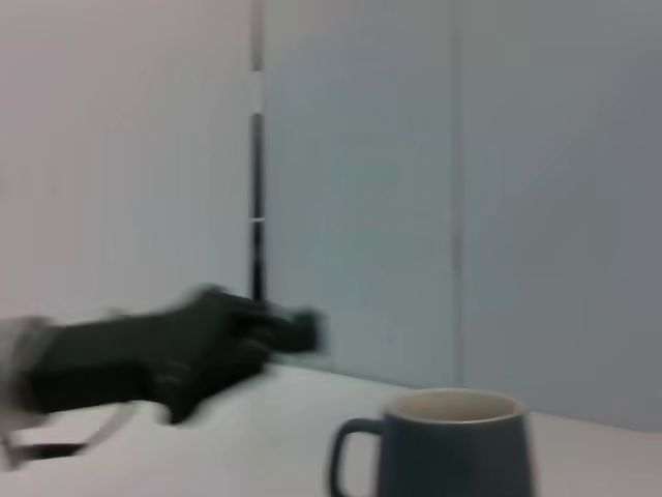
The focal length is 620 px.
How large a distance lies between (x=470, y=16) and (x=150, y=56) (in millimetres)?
430

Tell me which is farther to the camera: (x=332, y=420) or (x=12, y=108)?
(x=12, y=108)

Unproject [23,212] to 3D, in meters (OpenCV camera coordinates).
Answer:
(-0.375, -0.044, 0.755)

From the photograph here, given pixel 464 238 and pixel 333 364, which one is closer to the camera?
pixel 464 238

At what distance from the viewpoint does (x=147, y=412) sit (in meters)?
0.703

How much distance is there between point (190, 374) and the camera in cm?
33.9

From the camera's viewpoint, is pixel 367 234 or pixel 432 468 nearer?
pixel 432 468

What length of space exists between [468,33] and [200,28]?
406 millimetres

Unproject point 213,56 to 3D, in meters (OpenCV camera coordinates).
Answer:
(-0.182, -0.284, 0.926)

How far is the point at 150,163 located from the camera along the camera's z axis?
863 mm

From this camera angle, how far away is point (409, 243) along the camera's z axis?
2.547 ft

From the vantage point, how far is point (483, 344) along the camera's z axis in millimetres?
701

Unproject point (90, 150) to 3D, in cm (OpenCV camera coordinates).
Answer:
(-31.6, -12.7, 80.7)

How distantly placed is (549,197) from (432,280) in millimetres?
176

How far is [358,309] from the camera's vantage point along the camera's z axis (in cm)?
84.6

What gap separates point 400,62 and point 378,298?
0.983ft

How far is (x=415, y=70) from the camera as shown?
76.3 centimetres

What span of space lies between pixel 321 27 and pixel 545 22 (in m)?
0.351

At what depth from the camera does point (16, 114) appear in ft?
2.443

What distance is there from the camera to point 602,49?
1.952ft

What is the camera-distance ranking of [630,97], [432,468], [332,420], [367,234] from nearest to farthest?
[432,468], [630,97], [332,420], [367,234]

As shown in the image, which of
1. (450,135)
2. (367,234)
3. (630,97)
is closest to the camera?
(630,97)

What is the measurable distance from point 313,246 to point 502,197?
32.0 centimetres
